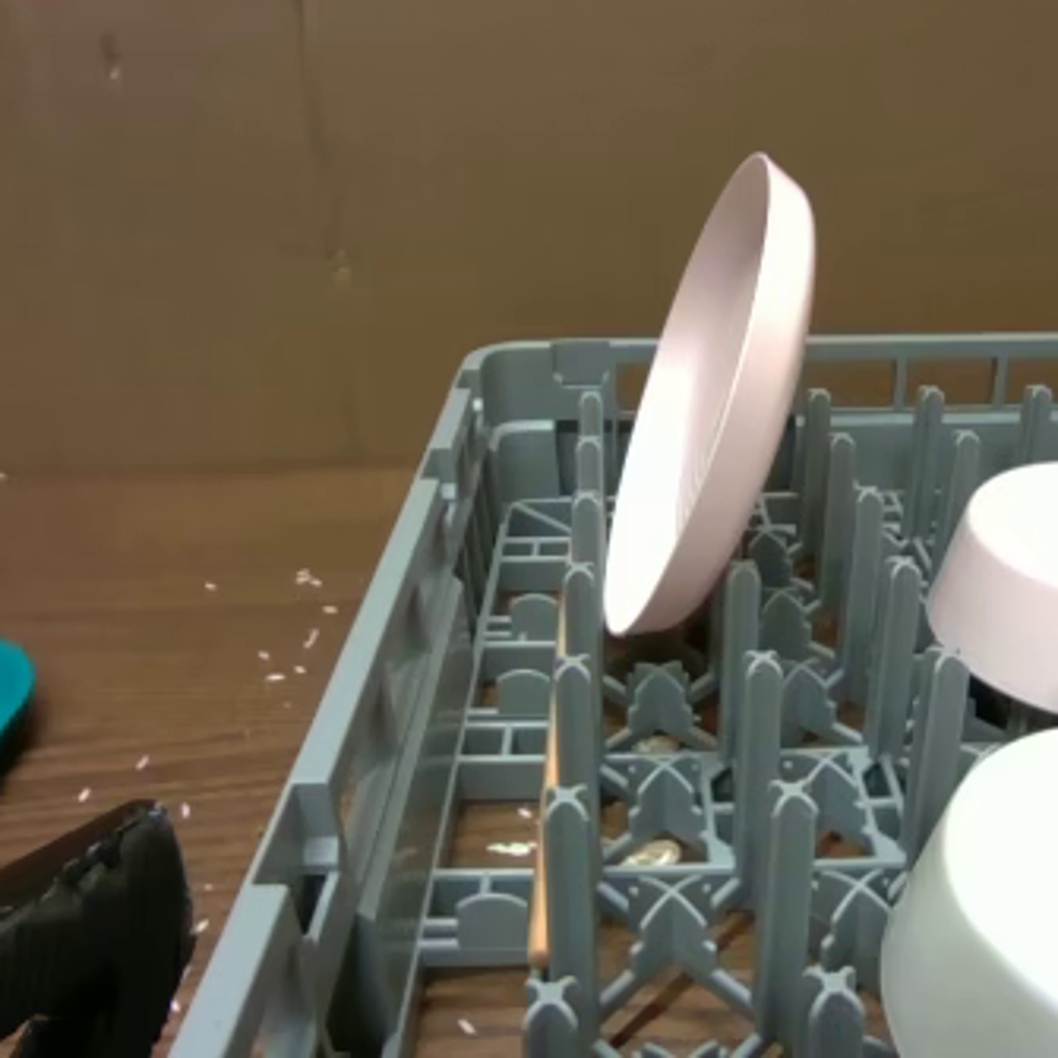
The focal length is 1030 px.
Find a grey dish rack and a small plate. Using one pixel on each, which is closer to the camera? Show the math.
Grey dish rack: pixel (816, 636), depth ≈ 44.6 cm
Small plate: pixel (765, 288), depth ≈ 30.3 cm
Comparison: 30.3 < 44.6
Closer: small plate
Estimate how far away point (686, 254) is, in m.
0.586
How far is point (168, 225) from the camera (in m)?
0.563
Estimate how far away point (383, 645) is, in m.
0.280
